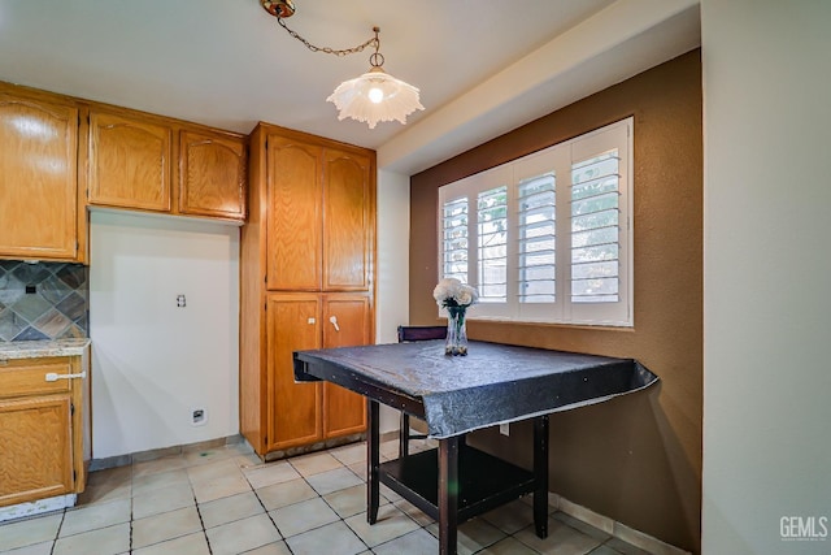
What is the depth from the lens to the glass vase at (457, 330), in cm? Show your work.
Opposite edges: (456, 306), (456, 355)
Physical size parallel to the image plane: about 26.0 cm
Size in the image = 355 - 306 = 49 px
Focal length: about 420 px
Distance from the camera = focal length * physical size / size in the image = 420 * 26.0 / 49 = 222.9 cm
